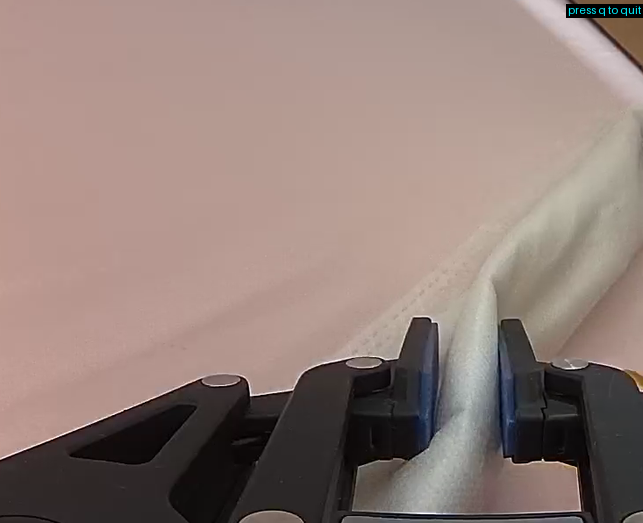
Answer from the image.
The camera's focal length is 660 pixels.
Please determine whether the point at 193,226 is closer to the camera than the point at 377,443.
No.
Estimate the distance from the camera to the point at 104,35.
Maybe 8.7 in.
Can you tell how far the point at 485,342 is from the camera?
Somewhere near 6.0 in.
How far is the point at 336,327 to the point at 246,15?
Somewhere around 5.9 in.
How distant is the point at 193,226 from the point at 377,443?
About 3.9 in.
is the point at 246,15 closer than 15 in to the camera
Yes.
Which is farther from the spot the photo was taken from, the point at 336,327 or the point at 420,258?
Probably the point at 420,258.
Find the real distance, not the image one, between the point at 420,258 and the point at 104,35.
The distance is about 5.4 in.
